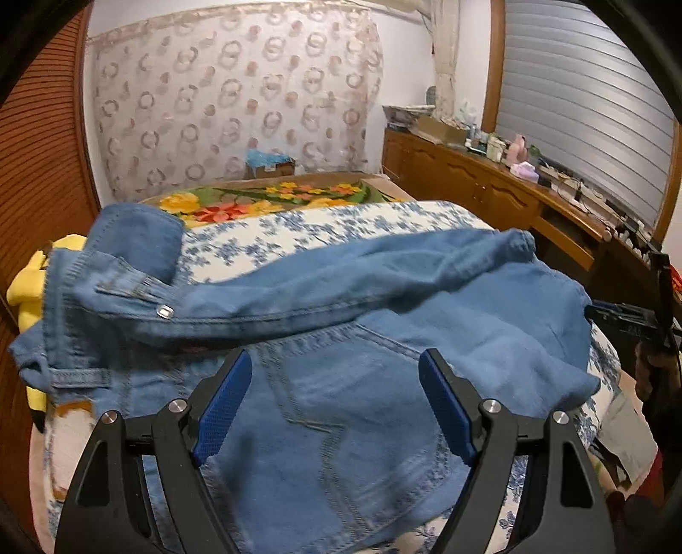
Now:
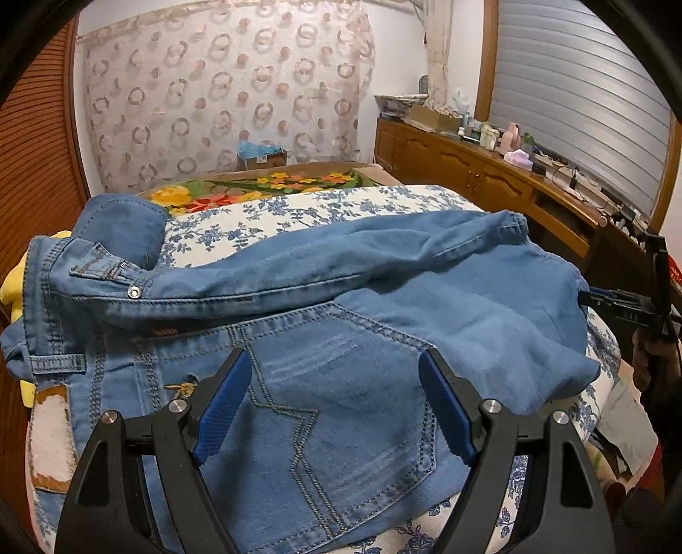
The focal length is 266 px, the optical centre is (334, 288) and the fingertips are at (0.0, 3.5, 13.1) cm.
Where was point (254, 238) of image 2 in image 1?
[273, 253]
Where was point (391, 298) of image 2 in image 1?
[408, 318]
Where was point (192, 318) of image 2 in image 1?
[223, 337]
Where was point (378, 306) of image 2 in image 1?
[398, 327]
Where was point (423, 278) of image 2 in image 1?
[439, 299]
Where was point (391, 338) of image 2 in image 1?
[411, 358]
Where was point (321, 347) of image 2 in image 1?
[347, 366]
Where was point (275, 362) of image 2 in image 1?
[304, 380]
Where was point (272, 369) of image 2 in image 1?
[302, 386]
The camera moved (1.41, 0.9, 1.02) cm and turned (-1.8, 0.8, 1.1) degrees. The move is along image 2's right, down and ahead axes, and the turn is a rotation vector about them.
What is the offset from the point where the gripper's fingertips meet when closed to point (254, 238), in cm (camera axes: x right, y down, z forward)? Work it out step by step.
Match in image 1: (273, 253)
Lens distortion: too large to triangulate
Estimated depth ≈ 29.0 cm
Right of the camera ≈ -9.1 cm
Down from the camera ≈ -5.7 cm
Offset = (right, down, depth) − fingertips = (-9.1, -5.7, 29.0) − (0.0, 3.5, 13.1) = (-9.1, -9.2, 15.9) cm
Between the fingers? no
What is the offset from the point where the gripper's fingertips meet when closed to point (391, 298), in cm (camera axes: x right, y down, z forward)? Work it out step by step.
Match in image 1: (408, 318)
Lens distortion: too large to triangulate
Estimated depth ≈ 19.1 cm
Right of the camera = (x − centre x) × depth ÷ focal length = (391 − 334) × 19.1 ÷ 266 = 4.1 cm
Down from the camera = (y − centre y) × depth ÷ focal length = (298 − 288) × 19.1 ÷ 266 = 0.7 cm
Offset = (right, down, depth) − fingertips = (4.1, 0.7, 19.1) − (0.0, 3.5, 13.1) = (4.1, -2.8, 6.0) cm
Between the fingers? no
